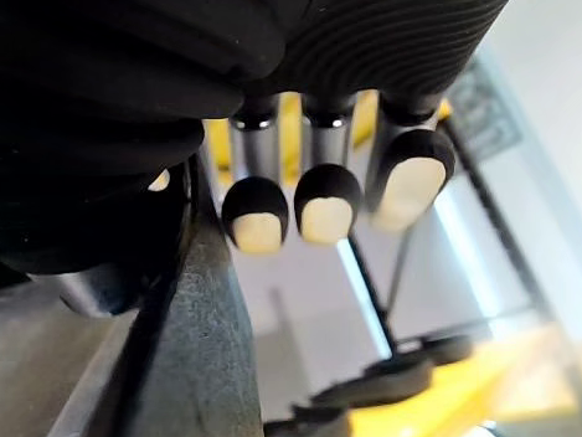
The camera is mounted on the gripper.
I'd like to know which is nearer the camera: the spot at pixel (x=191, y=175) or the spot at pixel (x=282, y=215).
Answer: the spot at pixel (x=191, y=175)
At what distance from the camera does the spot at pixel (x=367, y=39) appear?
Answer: 80 millimeters
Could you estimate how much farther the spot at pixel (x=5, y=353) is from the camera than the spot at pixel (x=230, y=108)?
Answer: 59 millimeters
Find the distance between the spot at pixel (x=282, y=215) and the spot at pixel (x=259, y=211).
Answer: 8 millimeters
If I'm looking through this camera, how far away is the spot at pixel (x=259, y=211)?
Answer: 115 millimeters
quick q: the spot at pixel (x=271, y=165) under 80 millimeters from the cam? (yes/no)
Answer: no
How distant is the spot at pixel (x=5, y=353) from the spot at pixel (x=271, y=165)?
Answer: 123 millimeters
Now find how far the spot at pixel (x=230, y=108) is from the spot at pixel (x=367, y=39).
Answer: 32 millimeters
